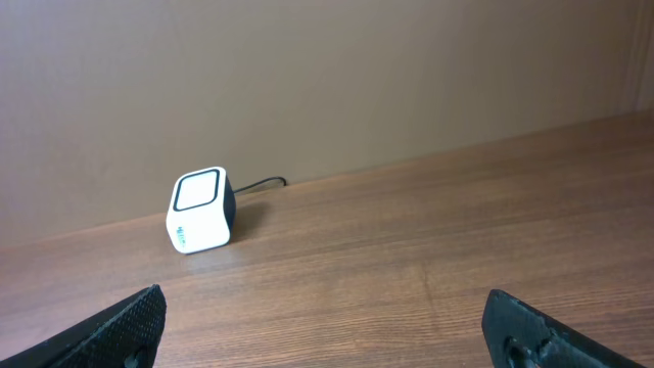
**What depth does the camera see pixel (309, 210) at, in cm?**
It's about 53.9 cm away.

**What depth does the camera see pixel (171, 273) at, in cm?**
It's about 46.9 cm away.

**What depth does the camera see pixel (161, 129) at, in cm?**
It's about 59.7 cm away.

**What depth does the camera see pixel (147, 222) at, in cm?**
It's about 64.7 cm away.

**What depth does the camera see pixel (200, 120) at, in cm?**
It's about 59.0 cm away.

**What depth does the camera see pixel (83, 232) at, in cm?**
It's about 67.7 cm away.

